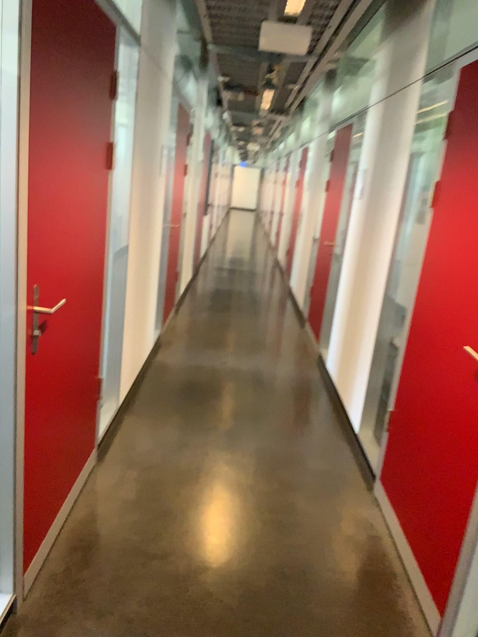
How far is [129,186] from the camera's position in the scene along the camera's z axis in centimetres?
286

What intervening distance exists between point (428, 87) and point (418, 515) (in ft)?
6.99

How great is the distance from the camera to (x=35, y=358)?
5.66 feet

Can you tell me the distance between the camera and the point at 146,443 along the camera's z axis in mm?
3045

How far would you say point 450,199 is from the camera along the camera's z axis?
7.28ft

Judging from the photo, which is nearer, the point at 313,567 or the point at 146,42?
the point at 313,567

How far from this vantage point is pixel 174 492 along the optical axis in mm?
2605

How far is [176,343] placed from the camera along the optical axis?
4.84m

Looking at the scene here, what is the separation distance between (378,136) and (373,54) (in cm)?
76

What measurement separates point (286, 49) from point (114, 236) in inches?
61.8

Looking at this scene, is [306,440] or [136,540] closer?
[136,540]

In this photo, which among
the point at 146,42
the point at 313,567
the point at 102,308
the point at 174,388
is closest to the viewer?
the point at 313,567

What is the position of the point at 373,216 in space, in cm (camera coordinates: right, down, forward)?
(91, -64, 359)

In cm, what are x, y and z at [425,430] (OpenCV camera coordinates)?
(79, 50, 225)

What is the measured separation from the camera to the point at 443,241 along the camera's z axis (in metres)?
2.25

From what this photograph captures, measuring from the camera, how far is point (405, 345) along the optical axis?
8.67ft

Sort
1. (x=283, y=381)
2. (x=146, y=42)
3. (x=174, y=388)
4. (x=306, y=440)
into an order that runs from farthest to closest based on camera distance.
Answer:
(x=283, y=381)
(x=174, y=388)
(x=306, y=440)
(x=146, y=42)

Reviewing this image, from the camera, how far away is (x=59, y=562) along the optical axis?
208 centimetres

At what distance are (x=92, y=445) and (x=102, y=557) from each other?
0.57 metres

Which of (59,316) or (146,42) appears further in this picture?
(146,42)

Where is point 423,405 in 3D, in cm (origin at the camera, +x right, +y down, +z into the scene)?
(80, 41, 232)

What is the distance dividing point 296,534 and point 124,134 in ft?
6.71

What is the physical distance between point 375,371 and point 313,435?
584mm
